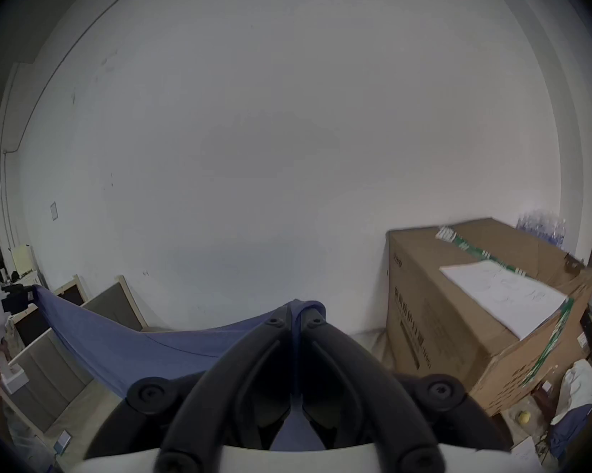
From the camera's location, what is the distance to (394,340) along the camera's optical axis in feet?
2.295

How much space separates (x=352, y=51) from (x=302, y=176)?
1.806ft

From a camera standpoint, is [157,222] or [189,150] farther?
[157,222]

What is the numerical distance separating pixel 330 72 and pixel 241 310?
1.108m

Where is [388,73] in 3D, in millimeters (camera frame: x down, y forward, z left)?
(-611, 552, -353)

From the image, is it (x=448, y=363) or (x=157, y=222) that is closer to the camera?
(x=448, y=363)

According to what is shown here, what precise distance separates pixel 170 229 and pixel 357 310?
95.3cm

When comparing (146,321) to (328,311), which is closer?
(328,311)

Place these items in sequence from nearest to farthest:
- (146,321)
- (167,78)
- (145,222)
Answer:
(167,78) → (145,222) → (146,321)

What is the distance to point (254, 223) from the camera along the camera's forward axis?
801mm

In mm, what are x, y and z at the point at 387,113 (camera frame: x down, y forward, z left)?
(-447, 608, -339)

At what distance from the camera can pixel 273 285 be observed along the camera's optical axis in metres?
0.879

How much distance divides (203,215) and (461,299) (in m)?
0.913

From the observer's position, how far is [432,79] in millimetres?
523

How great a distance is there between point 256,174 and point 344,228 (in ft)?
1.291

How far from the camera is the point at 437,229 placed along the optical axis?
67.3cm

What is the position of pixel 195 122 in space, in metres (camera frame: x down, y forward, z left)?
(-0.474, 0.697, 0.423)

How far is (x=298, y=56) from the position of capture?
574 mm

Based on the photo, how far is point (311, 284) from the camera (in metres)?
0.856

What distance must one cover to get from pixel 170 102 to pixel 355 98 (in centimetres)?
79.8

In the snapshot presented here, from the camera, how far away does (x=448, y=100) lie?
0.539 m

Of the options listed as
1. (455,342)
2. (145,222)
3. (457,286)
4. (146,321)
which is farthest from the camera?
(146,321)

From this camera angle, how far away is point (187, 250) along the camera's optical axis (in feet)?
2.886
